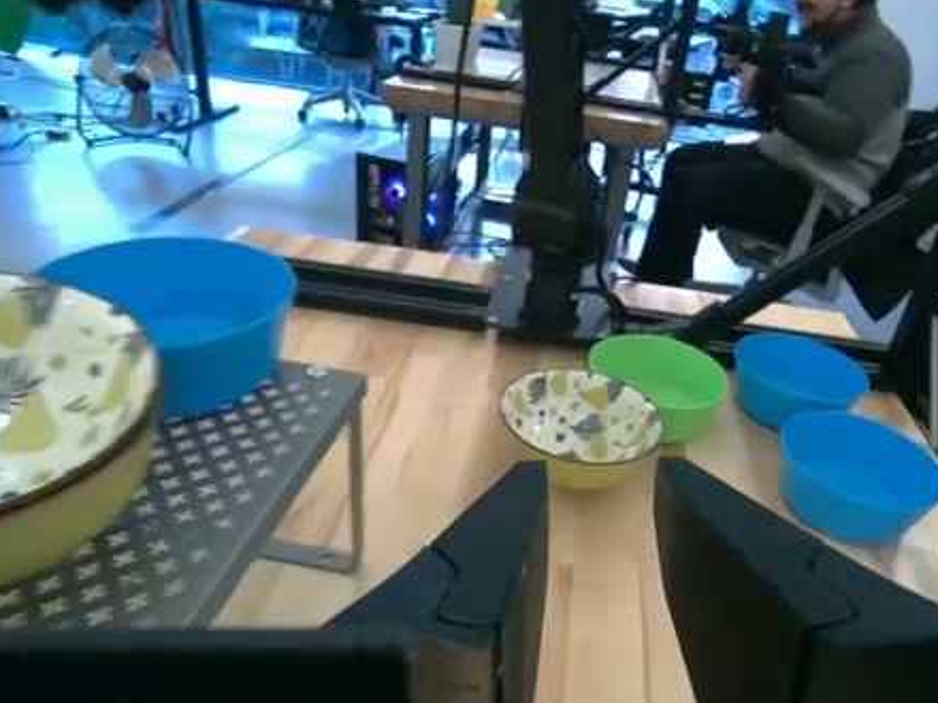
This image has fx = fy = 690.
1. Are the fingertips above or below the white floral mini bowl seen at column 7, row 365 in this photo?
below
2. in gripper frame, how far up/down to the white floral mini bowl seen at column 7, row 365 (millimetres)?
down 32
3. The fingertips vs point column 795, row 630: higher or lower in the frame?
higher
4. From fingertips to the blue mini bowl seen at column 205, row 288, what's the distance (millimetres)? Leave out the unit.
332
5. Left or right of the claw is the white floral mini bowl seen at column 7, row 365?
left
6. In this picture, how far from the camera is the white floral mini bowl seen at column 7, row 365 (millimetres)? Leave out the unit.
264
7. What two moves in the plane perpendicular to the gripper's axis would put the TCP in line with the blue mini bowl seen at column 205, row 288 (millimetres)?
left 194 and down 29
